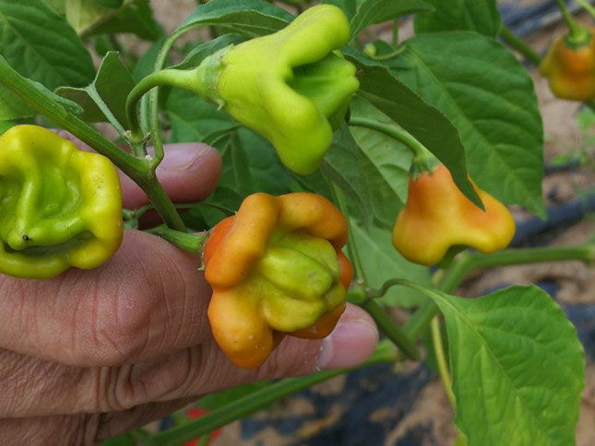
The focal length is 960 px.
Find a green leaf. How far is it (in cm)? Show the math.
Position in the image: (482, 109)
Opposite edges: (433, 33), (543, 216)
Apparent size = √((543 − 433)² + (216 − 33)²) = 214 px
Actual size ≈ 8.6 cm
Distance = focal length × actual size ÷ apparent size = 960 × 8.6 ÷ 214 = 38.6 cm
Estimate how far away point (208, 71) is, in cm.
26.3
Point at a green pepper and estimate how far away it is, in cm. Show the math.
Position in the image: (282, 84)
Opposite edges: (151, 84), (358, 82)
Apparent size = √((358 − 151)² + (84 − 82)²) = 207 px
Actual size ≈ 5.5 cm
Distance = focal length × actual size ÷ apparent size = 960 × 5.5 ÷ 207 = 25.5 cm
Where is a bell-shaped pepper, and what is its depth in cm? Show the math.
Position in the image: (276, 274)
Opposite edges: (232, 359), (316, 195)
Apparent size = √((316 − 232)² + (359 − 195)²) = 184 px
Actual size ≈ 5.5 cm
Distance = focal length × actual size ÷ apparent size = 960 × 5.5 ÷ 184 = 28.7 cm
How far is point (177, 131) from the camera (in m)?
0.45
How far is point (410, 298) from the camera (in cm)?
52.3
